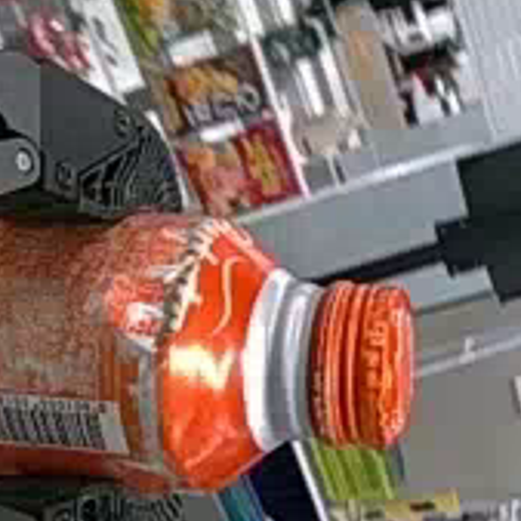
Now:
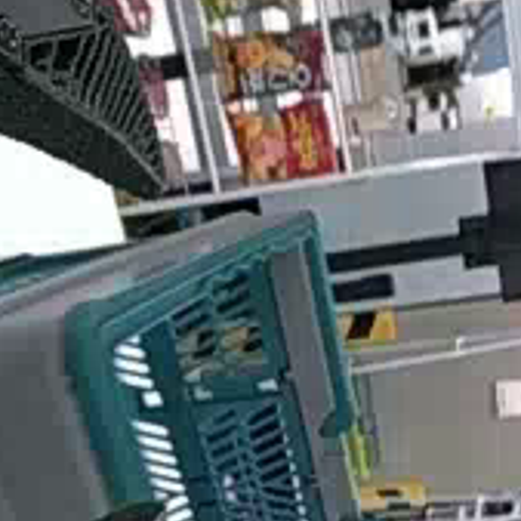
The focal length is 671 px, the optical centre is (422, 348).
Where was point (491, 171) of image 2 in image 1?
[464, 167]
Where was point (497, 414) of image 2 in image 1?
out of view
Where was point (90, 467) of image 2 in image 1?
out of view
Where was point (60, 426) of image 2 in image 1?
out of view
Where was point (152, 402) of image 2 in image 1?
out of view
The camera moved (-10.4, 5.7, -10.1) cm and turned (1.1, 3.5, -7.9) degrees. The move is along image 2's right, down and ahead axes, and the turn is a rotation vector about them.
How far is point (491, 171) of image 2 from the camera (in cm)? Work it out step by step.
In image 1: (464, 167)
Lens distortion: small
Without the rotation = (464, 167) rotated by (-1.1, -3.5, 7.9) degrees = (446, 186)
Shift in x = 446 - 491 = -45 px
Pixels from centre = 446 - 422 = 24 px
Depth = (focal length * move right - pixels from centre * move ahead) / shift = (671 * (-10.4) - 24 * (-10.1)) / (-45) = (-6978.4 - (-242.4)) / (-45) = -6736 / (-45) = 149.7 cm
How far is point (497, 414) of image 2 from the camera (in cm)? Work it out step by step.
In image 1: out of view, so can't triangulate
Estimated depth ~ 232.5 cm
